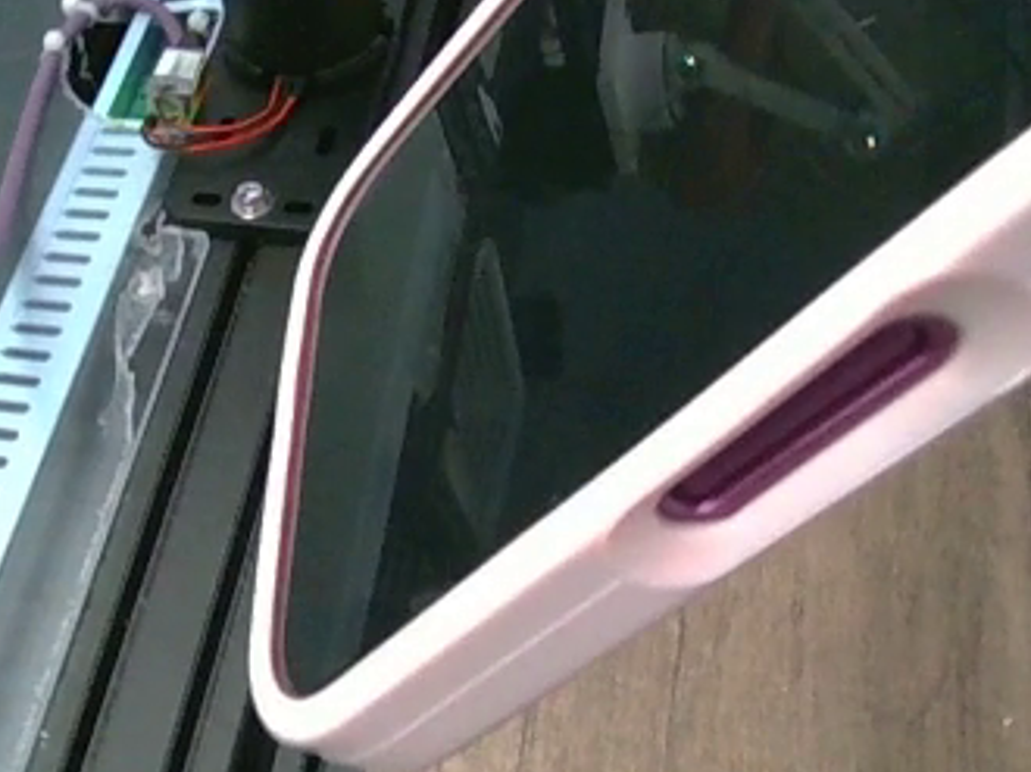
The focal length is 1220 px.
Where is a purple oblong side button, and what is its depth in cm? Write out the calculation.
Position in the image: (882, 367)
Edges: (669, 517), (944, 322)
Span in pixels = √((944 - 669)² + (517 - 322)²) = 337 px
Actual span ≈ 1.8 cm
Distance = focal length × actual span / span in pixels = 1220 × 1.8 / 337 = 6.5 cm
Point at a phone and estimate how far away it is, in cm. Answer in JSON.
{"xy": [916, 42], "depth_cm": 7.0}
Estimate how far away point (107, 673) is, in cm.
36.7
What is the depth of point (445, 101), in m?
0.133
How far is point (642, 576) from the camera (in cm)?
7.3
